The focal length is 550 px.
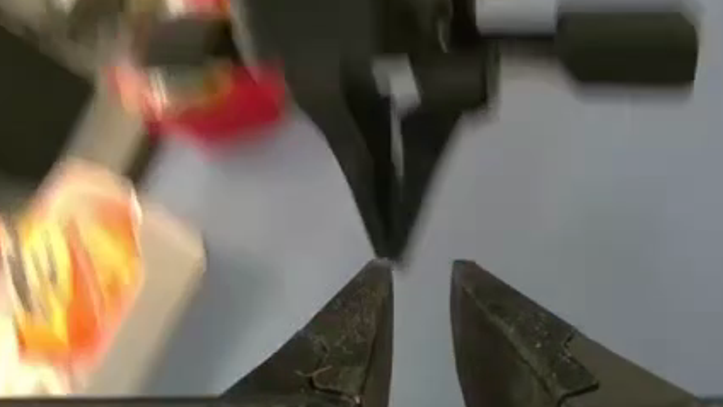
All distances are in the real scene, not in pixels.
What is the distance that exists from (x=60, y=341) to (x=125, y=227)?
0.10 m

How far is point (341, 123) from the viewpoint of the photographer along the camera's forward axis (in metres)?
0.19

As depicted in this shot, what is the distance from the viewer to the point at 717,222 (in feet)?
0.90

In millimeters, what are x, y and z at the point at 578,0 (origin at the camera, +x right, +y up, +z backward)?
(153, 142, -379)

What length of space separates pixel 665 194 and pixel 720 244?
0.121 ft

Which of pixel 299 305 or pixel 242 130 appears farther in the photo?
pixel 242 130

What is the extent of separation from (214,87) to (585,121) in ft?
0.95

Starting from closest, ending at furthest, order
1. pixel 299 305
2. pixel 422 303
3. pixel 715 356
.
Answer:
pixel 715 356, pixel 422 303, pixel 299 305

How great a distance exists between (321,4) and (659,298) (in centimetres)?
23.7

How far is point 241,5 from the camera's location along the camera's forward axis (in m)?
0.13

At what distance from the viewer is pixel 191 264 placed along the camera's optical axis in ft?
1.48

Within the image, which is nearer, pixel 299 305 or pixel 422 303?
pixel 422 303

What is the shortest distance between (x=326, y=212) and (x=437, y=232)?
0.09 metres

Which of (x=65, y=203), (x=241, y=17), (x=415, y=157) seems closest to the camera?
(x=241, y=17)

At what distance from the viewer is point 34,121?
8.258ft

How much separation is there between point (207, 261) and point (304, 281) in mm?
106

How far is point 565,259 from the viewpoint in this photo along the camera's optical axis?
30.6 centimetres

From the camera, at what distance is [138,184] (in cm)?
55.5

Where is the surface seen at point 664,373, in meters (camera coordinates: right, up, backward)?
(0.143, -0.080, -0.258)

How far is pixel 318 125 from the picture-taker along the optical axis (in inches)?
7.63

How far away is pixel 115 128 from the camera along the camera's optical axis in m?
2.42

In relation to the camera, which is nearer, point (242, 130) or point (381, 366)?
point (381, 366)

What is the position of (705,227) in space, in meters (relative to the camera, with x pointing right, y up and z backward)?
(0.174, -0.012, -0.275)
